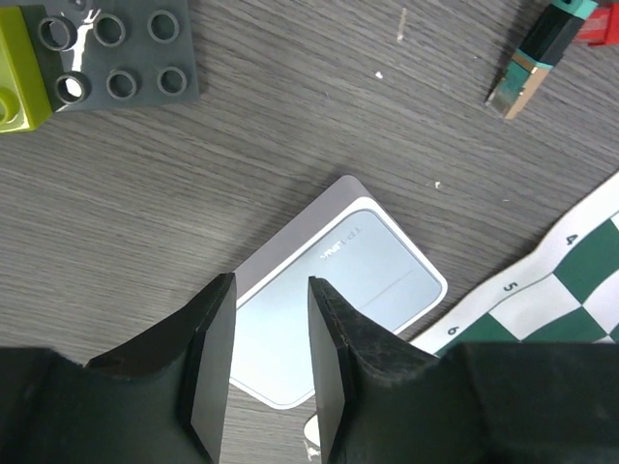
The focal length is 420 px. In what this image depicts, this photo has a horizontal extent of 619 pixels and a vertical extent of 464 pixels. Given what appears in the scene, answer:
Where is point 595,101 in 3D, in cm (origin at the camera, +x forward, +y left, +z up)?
(18.1, -11.8, 5.4)

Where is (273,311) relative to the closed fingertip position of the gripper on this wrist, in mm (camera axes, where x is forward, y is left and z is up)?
(25, 1, -15)

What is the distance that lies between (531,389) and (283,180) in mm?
143

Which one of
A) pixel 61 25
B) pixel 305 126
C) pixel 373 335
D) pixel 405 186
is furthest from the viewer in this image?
pixel 405 186

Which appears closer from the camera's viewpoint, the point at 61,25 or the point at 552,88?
the point at 61,25

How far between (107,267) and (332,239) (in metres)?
0.096

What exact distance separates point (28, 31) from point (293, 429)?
235 millimetres

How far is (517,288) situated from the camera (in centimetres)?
22.3

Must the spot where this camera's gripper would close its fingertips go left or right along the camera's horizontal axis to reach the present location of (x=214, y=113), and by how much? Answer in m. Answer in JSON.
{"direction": "left", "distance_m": 0.020}

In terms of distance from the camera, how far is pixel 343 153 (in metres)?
0.169

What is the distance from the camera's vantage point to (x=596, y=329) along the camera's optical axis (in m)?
0.253

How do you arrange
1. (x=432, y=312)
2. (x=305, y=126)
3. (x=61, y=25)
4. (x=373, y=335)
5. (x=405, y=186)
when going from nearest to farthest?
(x=373, y=335)
(x=61, y=25)
(x=305, y=126)
(x=405, y=186)
(x=432, y=312)

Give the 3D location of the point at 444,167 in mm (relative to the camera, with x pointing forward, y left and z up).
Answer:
(182, -57, 27)

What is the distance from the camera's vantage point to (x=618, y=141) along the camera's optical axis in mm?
194

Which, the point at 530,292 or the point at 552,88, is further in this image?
the point at 530,292

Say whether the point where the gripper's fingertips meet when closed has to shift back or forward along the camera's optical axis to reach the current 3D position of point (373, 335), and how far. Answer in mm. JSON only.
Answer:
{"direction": "back", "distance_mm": 58}

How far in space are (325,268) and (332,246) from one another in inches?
0.41

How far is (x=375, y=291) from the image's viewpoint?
179mm

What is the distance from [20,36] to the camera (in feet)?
0.373

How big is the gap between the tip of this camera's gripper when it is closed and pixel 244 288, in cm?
2.5

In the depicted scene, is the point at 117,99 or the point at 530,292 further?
the point at 530,292

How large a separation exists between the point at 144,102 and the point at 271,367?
124mm

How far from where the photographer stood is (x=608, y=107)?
0.184m

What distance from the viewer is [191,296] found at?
188 mm

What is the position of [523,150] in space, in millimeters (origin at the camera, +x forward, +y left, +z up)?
(186, -91, 35)

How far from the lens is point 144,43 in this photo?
0.127 meters

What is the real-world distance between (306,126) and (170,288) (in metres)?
0.093
